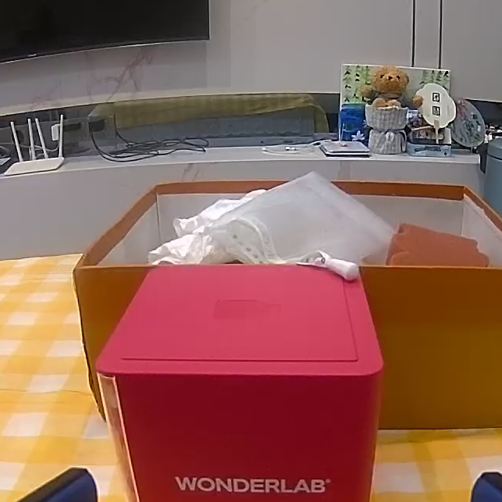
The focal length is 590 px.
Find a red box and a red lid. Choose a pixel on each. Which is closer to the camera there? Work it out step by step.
Red box: pixel (240, 379), depth ~ 22.3 cm
Red lid: pixel (262, 319), depth ~ 26.4 cm
Compare the depths: 22.3 < 26.4
Answer: red box
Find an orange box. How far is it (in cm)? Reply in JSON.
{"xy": [457, 333], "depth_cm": 33.9}
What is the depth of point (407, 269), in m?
0.322
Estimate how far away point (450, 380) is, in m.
0.354
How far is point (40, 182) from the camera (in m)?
1.693
